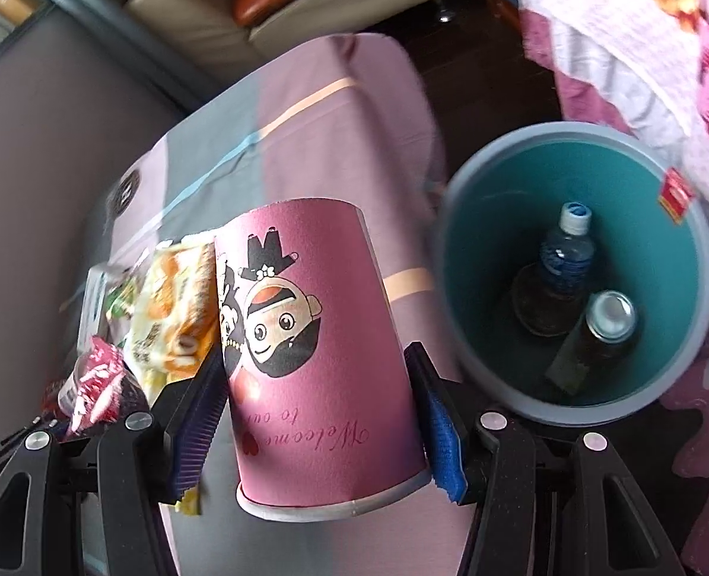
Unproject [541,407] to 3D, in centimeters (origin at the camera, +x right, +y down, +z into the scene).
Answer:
(11.9, 7.7, 20.1)

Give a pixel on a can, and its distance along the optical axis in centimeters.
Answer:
(611, 318), 28.4 centimeters

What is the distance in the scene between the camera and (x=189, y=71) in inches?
34.27

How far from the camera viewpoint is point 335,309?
0.308 feet

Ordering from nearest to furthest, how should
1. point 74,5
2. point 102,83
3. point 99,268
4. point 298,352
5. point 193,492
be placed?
point 298,352
point 193,492
point 99,268
point 74,5
point 102,83

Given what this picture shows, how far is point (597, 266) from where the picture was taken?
14.17 inches

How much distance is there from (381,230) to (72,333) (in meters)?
0.483

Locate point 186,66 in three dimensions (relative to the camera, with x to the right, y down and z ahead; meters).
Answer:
(-0.488, -0.657, 0.852)

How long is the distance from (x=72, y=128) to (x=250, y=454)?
0.973 metres

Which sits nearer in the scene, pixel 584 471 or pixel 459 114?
pixel 584 471

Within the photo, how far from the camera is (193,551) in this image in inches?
8.58

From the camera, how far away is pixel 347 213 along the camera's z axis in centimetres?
10.9

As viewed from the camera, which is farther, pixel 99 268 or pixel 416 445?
pixel 99 268

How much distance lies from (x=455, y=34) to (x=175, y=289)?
1.168 metres

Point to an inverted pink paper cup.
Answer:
[318, 352]

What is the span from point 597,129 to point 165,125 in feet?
3.914

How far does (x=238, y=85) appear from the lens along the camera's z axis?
393 mm

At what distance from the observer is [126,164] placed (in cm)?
80.5

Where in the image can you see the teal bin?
(471, 246)

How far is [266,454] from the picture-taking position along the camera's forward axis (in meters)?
0.085

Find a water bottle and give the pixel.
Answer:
(566,250)
